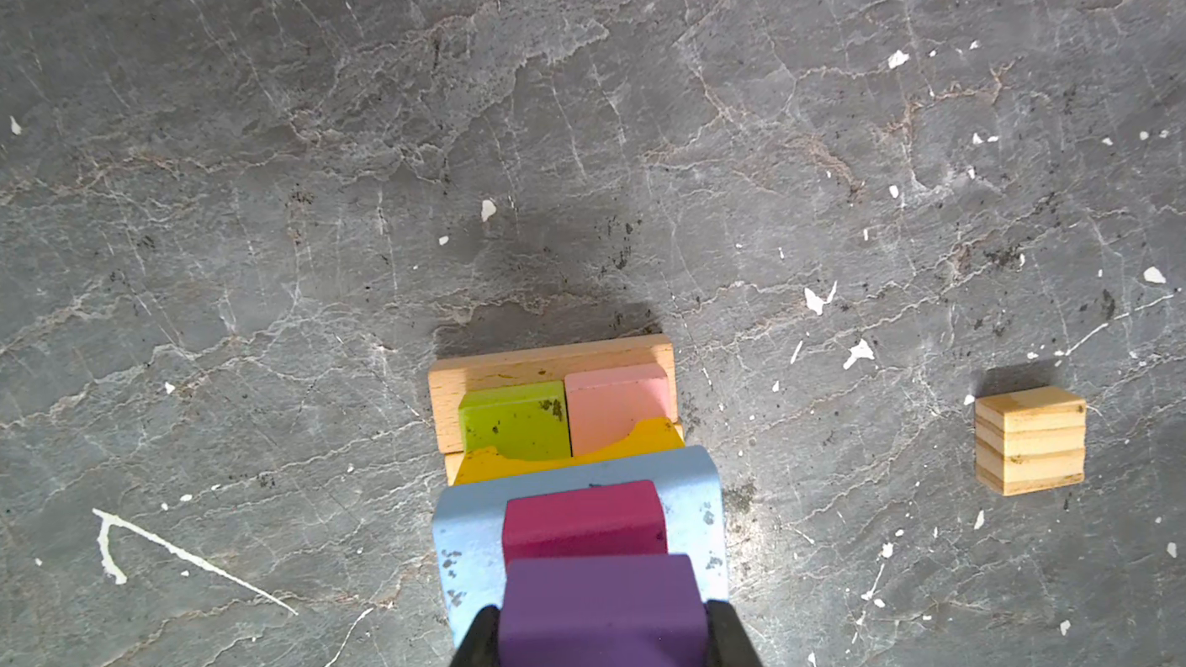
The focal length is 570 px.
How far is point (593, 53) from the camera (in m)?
0.172
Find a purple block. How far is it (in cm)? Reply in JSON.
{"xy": [604, 619], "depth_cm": 8.1}
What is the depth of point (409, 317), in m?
0.180
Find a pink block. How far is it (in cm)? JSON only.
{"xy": [616, 399], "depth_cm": 15.9}
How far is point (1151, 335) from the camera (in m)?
0.206
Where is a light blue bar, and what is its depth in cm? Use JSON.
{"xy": [469, 514], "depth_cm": 11.6}
